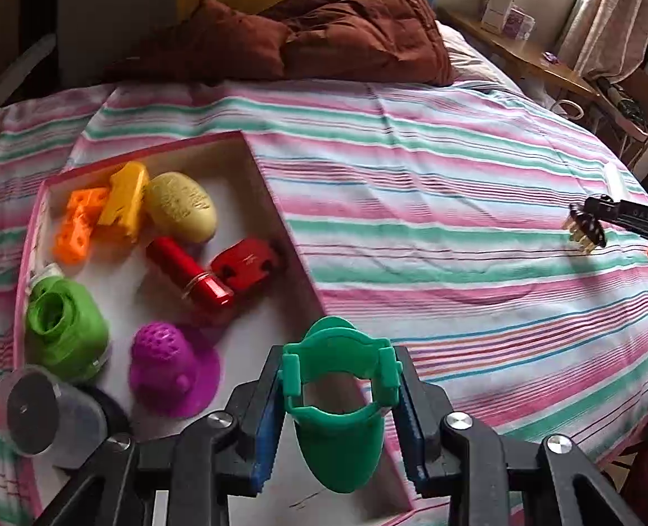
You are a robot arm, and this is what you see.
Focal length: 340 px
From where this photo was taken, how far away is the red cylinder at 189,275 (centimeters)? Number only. 19.2
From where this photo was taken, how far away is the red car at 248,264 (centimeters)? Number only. 21.3
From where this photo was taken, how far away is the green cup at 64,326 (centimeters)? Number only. 14.4
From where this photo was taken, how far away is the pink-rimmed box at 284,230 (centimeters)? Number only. 21.7
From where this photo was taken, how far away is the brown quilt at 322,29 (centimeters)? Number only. 40.5
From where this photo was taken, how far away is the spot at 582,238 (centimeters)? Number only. 30.1
